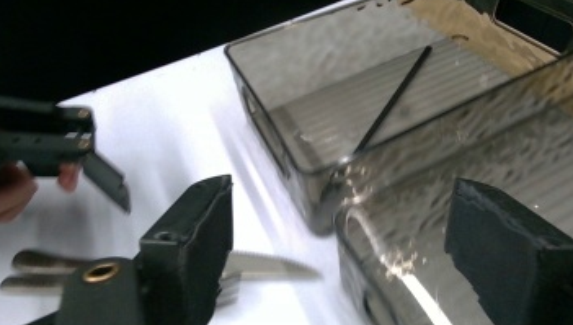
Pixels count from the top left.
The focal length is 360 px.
Query: what is distance of pixel (x=160, y=317) to the camera
Report lengths in millimeters.
Result: I'd say 69 millimeters.
Query: need distance pixel (x=51, y=247) to pixel (x=160, y=317)
Report lengths in millimeters.
Result: I'd say 273 millimeters.
Query: Let me know the depth of pixel (x=51, y=247). Report lengths in millimeters.
Result: It's roughly 287 millimeters from the lens.
Query: What's farther from the viewpoint: pixel (x=54, y=201) or pixel (x=570, y=302)?
Result: Pixel (x=54, y=201) is farther.
Query: Find the depth of pixel (x=79, y=48). Report lengths in millimeters.
Result: Roughly 676 millimeters.
Query: What depth does the camera see pixel (x=492, y=252) at? Report lengths in millimeters.
Result: Roughly 78 millimeters.
